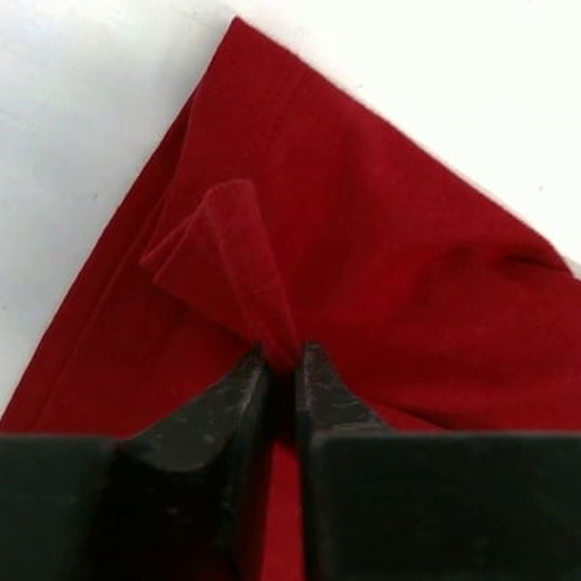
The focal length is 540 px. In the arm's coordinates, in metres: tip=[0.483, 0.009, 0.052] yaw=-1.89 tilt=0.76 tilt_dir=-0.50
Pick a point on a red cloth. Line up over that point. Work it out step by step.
Red cloth: pixel (285, 223)
Going straight down, the gripper lands at: (287, 351)
Offset right in the picture ≈ 0.002 m
Offset up in the picture ≈ 0.035 m
Picture right, in the arm's axes = (cos(yaw), sin(yaw)) = (cos(-1.89), sin(-1.89)) = (-0.314, -0.949)
Picture up, in the arm's axes = (-sin(yaw), cos(yaw)) = (0.949, -0.314)
Move = offset right · picture right + offset up · picture up = 0.002 · (-0.314, -0.949) + 0.035 · (0.949, -0.314) = (0.033, -0.013) m
New position = tip + move = (0.483, 0.009) + (0.033, -0.013) = (0.516, -0.004) m
Distance to move = √(0.033² + (-0.013)²) = 0.035 m
Lined up already (within 0.02 m)? 0.035 ≥ 0.02, so no
